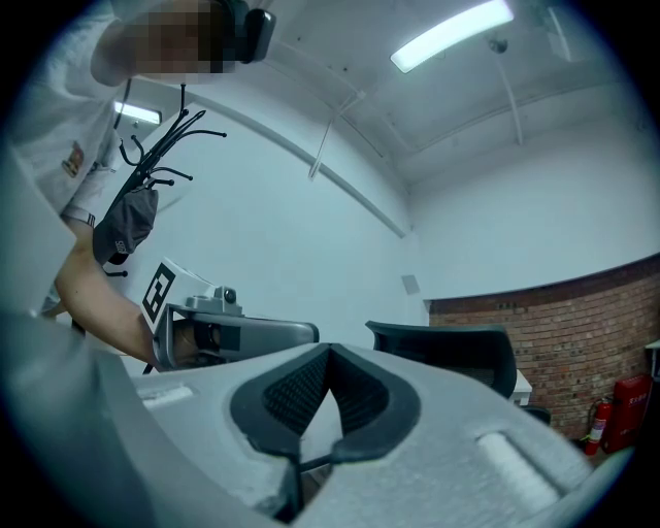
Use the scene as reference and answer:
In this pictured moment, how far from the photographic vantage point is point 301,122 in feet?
3.557

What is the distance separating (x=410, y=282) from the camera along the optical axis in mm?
1596

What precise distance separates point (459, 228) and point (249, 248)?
2050mm

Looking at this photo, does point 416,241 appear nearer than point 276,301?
No

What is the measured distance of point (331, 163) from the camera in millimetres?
1210

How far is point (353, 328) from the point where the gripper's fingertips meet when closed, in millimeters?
1078

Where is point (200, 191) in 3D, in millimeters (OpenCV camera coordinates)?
(-692, -382, 637)

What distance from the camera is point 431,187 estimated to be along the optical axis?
6.195 ft

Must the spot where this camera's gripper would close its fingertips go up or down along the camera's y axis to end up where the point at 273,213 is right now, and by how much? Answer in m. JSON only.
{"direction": "up", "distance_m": 0.350}

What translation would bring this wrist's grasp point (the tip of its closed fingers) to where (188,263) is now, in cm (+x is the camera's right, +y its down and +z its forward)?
(-65.4, -5.3, 46.3)

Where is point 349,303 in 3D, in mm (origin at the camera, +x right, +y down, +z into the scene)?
(127, 292, 1105)

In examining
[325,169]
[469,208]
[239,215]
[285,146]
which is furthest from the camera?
[469,208]

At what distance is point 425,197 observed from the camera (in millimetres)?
1936

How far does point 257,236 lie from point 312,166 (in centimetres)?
74.3

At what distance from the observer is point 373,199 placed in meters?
1.480

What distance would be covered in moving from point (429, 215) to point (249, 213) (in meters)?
2.068

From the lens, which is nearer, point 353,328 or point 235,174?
point 235,174

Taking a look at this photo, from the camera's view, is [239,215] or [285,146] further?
[285,146]

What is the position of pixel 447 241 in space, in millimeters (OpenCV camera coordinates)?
(1334, -250, 1553)

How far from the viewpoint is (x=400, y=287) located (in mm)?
1604

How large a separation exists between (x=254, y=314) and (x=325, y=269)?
0.516 metres

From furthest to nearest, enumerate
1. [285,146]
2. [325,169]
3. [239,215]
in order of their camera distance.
[325,169] > [285,146] > [239,215]

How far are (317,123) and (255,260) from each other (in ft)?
4.704

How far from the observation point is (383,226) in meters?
1.588

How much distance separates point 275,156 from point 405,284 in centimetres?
173.6

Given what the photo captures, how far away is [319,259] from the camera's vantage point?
3.345 feet

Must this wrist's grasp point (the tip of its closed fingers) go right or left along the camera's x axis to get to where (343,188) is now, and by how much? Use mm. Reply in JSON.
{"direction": "right", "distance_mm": 117}
